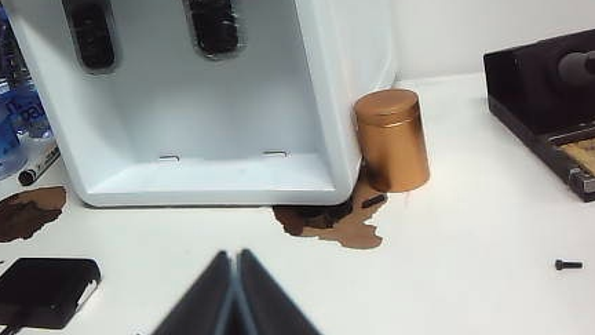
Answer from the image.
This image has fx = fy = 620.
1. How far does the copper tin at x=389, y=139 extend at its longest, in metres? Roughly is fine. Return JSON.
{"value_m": 0.08}
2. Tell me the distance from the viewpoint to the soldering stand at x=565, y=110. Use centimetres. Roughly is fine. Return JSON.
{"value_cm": 45}
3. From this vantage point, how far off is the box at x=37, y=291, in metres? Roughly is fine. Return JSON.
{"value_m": 0.42}
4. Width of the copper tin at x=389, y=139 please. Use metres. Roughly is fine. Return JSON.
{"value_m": 0.04}
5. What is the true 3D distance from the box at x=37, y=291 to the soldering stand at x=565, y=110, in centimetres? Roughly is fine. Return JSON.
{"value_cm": 39}
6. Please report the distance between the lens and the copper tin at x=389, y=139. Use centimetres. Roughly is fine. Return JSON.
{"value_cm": 45}
